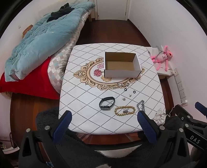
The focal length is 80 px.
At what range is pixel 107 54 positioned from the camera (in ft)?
1.31

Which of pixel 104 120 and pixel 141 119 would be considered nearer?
pixel 141 119

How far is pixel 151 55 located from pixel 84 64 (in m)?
0.83

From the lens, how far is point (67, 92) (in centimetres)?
37.5

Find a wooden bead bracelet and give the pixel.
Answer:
(124, 110)

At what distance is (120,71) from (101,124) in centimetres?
25.1

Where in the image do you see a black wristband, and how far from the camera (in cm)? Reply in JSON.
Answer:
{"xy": [107, 105], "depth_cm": 35.1}

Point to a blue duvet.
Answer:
(42, 38)

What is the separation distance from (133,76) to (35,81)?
2.103ft

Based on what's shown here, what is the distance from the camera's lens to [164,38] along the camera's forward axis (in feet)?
2.19

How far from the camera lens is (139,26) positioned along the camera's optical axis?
122.6cm

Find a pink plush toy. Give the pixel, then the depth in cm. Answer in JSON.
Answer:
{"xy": [163, 56], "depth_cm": 69.2}

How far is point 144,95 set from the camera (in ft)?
1.20

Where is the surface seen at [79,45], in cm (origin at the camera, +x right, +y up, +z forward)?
(-18.8, 31.5, 51.2)

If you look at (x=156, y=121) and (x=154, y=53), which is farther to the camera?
(x=154, y=53)

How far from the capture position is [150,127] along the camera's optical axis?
6.8 centimetres

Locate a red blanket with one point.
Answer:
(30,84)

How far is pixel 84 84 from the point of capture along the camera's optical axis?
39.0 cm

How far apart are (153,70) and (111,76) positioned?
0.28m

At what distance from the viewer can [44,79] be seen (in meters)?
0.40

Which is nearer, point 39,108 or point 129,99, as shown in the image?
point 129,99

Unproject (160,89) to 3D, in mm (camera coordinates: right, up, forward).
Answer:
(323, -13, 373)

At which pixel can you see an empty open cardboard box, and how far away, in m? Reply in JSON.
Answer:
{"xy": [121, 64], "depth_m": 0.433}
